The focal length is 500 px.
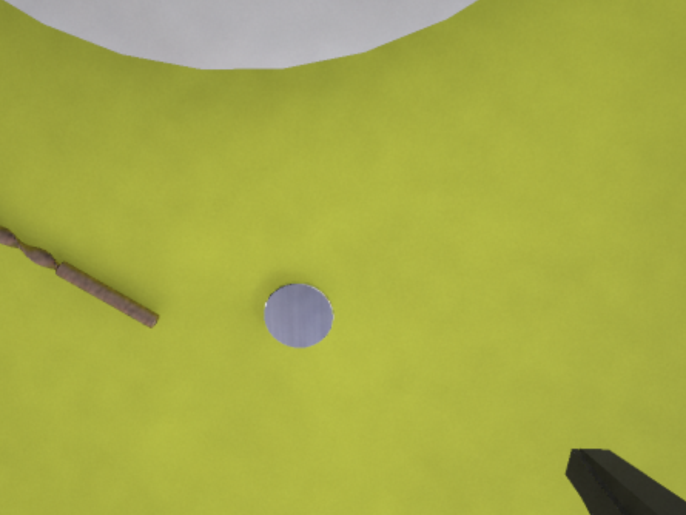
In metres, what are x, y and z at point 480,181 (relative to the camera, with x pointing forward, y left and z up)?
(0.120, -0.031, 0.017)

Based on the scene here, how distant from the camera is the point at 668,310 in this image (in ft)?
0.421

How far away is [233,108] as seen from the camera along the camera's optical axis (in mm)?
115

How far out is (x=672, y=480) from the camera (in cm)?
14.3

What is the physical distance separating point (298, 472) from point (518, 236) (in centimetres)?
9.0

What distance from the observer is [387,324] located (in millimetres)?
130

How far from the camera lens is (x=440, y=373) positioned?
0.134m

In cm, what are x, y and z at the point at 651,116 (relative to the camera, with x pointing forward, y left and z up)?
(11.6, -6.5, 2.9)

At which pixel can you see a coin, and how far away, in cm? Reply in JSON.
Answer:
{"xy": [298, 315], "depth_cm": 12.7}

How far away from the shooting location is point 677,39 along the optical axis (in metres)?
0.112

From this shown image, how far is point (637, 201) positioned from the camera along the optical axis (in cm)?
12.1

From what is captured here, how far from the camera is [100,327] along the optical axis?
0.131m

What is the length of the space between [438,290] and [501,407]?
1.52 inches
